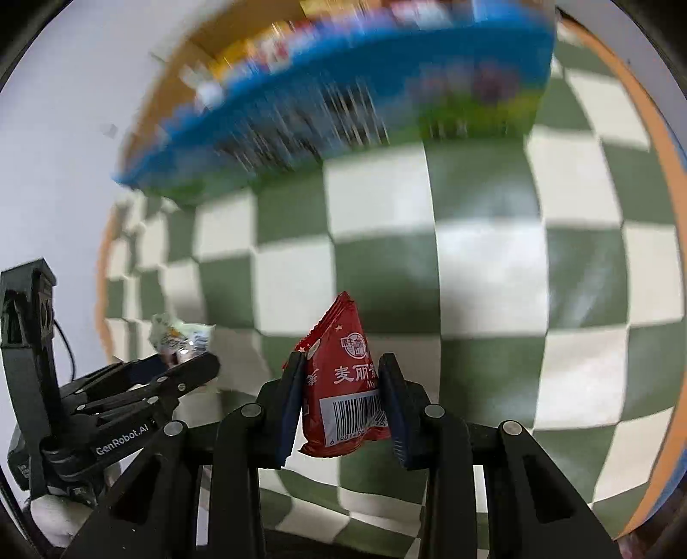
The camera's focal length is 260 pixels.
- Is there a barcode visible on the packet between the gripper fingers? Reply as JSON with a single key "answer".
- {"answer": "yes"}
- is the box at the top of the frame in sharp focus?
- No, it's blurry.
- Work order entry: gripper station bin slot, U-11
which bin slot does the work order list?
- The work order lists bin slot U-11.
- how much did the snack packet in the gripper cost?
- Can't tell from the photo.
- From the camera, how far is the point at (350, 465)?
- 19.6cm
